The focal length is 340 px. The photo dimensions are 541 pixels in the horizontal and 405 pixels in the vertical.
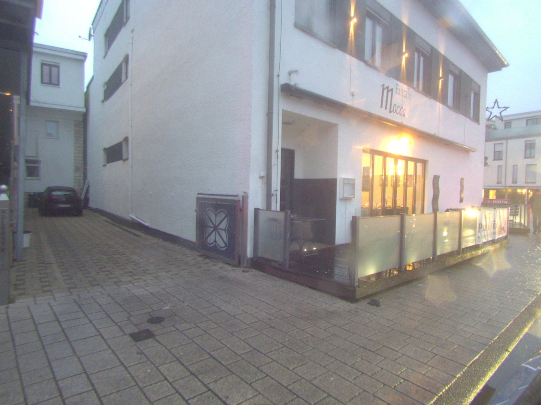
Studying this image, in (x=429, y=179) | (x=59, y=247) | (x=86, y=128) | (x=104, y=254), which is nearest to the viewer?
(x=104, y=254)

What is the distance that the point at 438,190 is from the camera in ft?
40.0

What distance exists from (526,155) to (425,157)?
44577mm

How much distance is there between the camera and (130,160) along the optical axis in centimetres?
1266

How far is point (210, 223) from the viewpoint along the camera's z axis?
24.1ft

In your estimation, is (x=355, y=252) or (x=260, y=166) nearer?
(x=260, y=166)

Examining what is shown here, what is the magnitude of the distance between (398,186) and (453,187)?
3.85 metres

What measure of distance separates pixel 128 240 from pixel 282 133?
574 centimetres

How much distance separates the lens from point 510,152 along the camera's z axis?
46811 mm

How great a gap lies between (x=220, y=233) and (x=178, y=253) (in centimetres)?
133

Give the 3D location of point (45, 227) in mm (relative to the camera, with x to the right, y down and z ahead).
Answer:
(-7741, 845, 11399)

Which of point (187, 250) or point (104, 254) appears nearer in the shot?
point (104, 254)

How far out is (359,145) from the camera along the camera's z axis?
8506 millimetres

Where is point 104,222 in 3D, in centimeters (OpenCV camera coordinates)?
(-712, 83, 1426)

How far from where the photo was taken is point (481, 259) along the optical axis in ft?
25.7

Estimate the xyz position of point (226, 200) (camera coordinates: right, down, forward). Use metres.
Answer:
(-0.84, -0.04, 6.40)

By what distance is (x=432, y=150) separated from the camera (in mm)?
11649

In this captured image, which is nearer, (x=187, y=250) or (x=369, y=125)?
(x=187, y=250)

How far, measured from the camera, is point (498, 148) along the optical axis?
4840 cm

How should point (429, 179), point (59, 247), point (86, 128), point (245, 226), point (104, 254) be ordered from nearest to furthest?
point (245, 226) < point (104, 254) < point (59, 247) < point (429, 179) < point (86, 128)

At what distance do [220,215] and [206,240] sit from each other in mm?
722

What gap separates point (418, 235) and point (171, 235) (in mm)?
6317

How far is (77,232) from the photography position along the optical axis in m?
10.7
